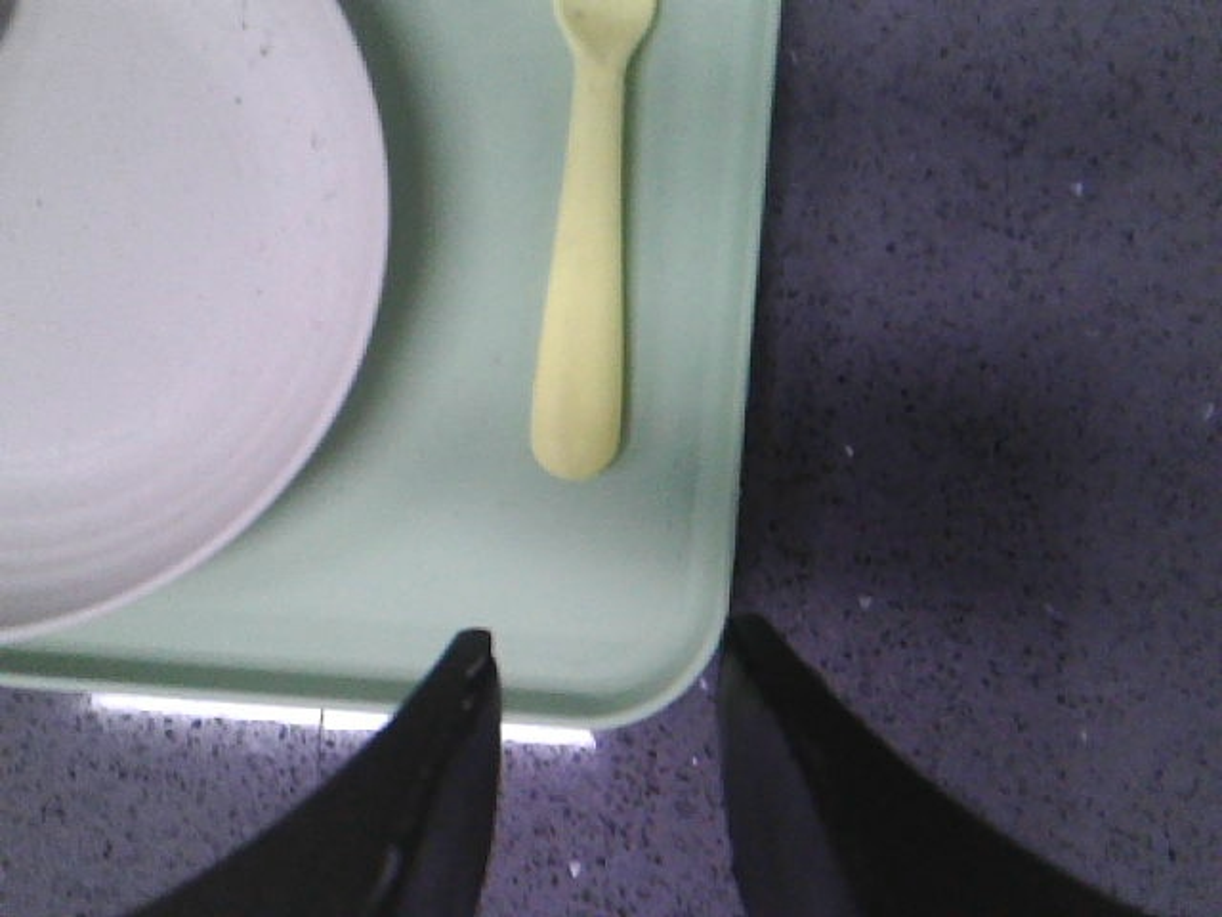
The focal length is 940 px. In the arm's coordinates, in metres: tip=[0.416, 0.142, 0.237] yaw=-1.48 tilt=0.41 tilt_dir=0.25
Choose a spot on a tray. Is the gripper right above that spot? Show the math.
Tray: at (422, 526)
Going straight down, the gripper lands at: (658, 587)
Gap right in the picture ≈ -0.059 m
Gap up in the picture ≈ 0.016 m
Picture right, in the arm's axes = (cos(yaw), sin(yaw)) = (cos(-1.48), sin(-1.48)) = (0.091, -0.996)
Picture up, in the arm's axes = (-sin(yaw), cos(yaw)) = (0.996, 0.091)
Move = gap right × picture right + gap up × picture up = -0.059 × (0.091, -0.996) + 0.016 × (0.996, 0.091) = (0.011, 0.060) m
New position = tip + move = (0.416, 0.142) + (0.011, 0.060) = (0.427, 0.202) m
Length of the move = √(0.011² + 0.060²) = 0.061 m
Lined up (within 0.02 m)? 0.061 ≥ 0.02, so no
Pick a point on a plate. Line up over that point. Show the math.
Plate: at (193, 163)
Going straight down, the gripper lands at: (658, 587)
Gap right in the picture ≈ -0.112 m
Gap up in the picture ≈ 0.107 m
Picture right, in the arm's axes = (cos(yaw), sin(yaw)) = (cos(-1.48), sin(-1.48)) = (0.091, -0.996)
Picture up, in the arm's axes = (-sin(yaw), cos(yaw)) = (0.996, 0.091)
Move = gap right × picture right + gap up × picture up = -0.112 × (0.091, -0.996) + 0.107 × (0.996, 0.091) = (0.096, 0.121) m
New position = tip + move = (0.416, 0.142) + (0.096, 0.121) = (0.512, 0.263) m
Length of the move = √(0.096² + 0.121²) = 0.154 m
Lined up already (within 0.02 m)? 0.154 ≥ 0.02, so no
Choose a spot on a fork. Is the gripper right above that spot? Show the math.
Fork: at (579, 371)
Going straight down, the gripper lands at: (658, 587)
Gap right in the picture ≈ -0.018 m
Gap up in the picture ≈ 0.053 m
Picture right, in the arm's axes = (cos(yaw), sin(yaw)) = (cos(-1.48), sin(-1.48)) = (0.091, -0.996)
Picture up, in the arm's axes = (-sin(yaw), cos(yaw)) = (0.996, 0.091)
Move = gap right × picture right + gap up × picture up = -0.018 × (0.091, -0.996) + 0.053 × (0.996, 0.091) = (0.051, 0.023) m
New position = tip + move = (0.416, 0.142) + (0.051, 0.023) = (0.467, 0.165) m
Length of the move = √(0.051² + 0.023²) = 0.056 m
Lined up (within 0.02 m)? 0.056 ≥ 0.02, so no
